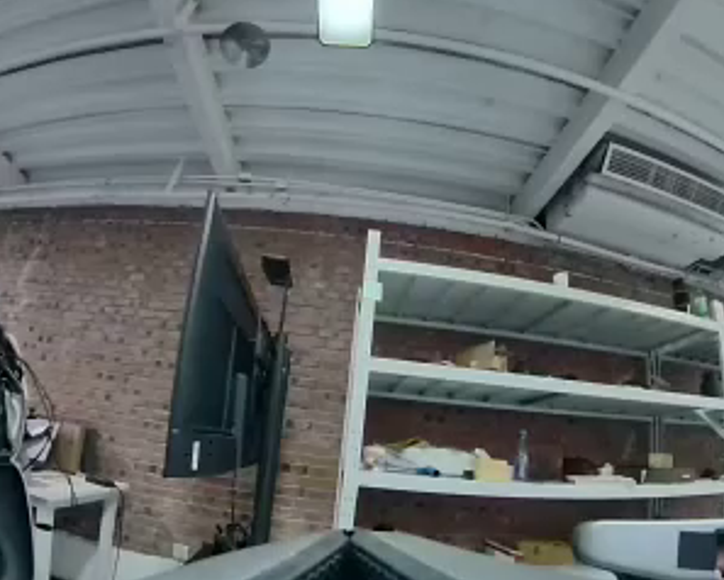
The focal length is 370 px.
Prompt: From the camera, how far is pixel (191, 166)? Answer in a sentence.
Response: The camera sees pixel (191, 166) at a depth of 248 centimetres.

Prompt: Could you figure out which of pixel (630, 208) and pixel (23, 208) is farther away? Answer in a sentence.
Response: In this photo, of pixel (630, 208) and pixel (23, 208), the more distant one is pixel (23, 208).

Prompt: How far apart are pixel (578, 57) and pixel (23, 208) in real space, point to point? Answer in a sentence.
Response: distance from pixel (578, 57) to pixel (23, 208) is roughly 379 centimetres

Prompt: Along the viewing direction, how far away is pixel (471, 205)? Answer in a sentence.
Response: In this image, the depth of pixel (471, 205) is roughly 270 centimetres.

Prompt: Judging from the image, how far is pixel (471, 205) from pixel (476, 242)? Answer in a sentence.
Response: A string stretched from pixel (471, 205) to pixel (476, 242) would measure 43 centimetres.

Prompt: Find which of pixel (578, 57) and pixel (476, 242) lies farther from the camera. Answer in a sentence.
Response: Between pixel (578, 57) and pixel (476, 242), the one lying at greater depth is pixel (476, 242).

Prompt: So how far away from us is pixel (201, 132) in this picture? Answer in a sentence.
Response: Pixel (201, 132) lies at roughly 203 centimetres from the camera.

